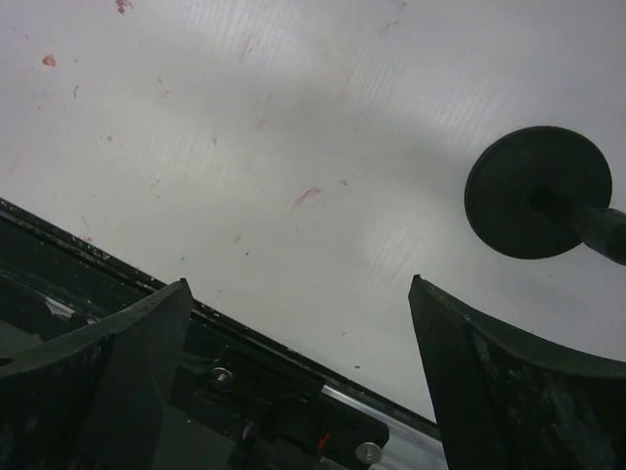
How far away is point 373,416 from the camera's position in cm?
40.9

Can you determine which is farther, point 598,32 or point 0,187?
point 0,187

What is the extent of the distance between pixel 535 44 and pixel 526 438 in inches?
12.46

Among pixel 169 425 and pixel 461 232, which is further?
pixel 169 425

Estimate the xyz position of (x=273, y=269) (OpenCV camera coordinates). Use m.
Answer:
(-0.042, 0.032, 0.381)

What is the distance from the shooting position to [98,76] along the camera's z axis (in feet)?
1.157

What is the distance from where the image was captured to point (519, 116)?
306mm

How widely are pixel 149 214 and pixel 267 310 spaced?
6.07 inches

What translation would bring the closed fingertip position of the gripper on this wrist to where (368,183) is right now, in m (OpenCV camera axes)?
(0.053, -0.067, 0.193)

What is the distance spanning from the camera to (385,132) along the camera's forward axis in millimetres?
327

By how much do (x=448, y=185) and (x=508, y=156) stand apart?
0.168 ft

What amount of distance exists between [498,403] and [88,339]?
91 mm

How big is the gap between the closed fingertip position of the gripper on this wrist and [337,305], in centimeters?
23.9

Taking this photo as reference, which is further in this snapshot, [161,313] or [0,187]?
[0,187]

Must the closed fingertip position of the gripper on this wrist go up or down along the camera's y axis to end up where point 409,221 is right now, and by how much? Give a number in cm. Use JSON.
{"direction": "up", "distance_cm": 3.3}

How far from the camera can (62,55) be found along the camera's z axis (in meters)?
0.352

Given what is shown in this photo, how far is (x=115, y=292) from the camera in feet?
1.383

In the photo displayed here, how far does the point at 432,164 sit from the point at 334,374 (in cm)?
23.7

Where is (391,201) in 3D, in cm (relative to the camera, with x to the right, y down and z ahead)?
(6.8, -3.2, 34.3)

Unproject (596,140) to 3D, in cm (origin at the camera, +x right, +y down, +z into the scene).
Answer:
(22.4, -7.7, 30.2)

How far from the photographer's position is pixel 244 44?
32.4 centimetres

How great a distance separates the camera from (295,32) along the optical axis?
315 millimetres

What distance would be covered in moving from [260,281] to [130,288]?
150 millimetres

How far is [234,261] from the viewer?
1.266 feet

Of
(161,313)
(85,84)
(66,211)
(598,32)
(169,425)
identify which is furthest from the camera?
(169,425)

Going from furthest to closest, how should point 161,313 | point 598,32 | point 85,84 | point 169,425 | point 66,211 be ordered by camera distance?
point 169,425 → point 66,211 → point 85,84 → point 598,32 → point 161,313

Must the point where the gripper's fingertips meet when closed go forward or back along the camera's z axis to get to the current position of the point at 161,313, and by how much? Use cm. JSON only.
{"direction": "back", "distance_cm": 3.0}
